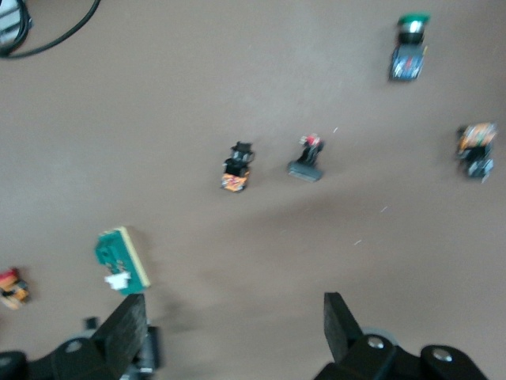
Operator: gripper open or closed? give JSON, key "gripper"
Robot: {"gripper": "open"}
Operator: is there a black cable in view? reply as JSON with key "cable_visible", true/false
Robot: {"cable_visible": true}
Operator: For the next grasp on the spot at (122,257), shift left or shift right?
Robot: left
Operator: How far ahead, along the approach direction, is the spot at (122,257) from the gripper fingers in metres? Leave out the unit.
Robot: 0.350
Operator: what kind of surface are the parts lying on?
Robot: plain grey-beige flat surface
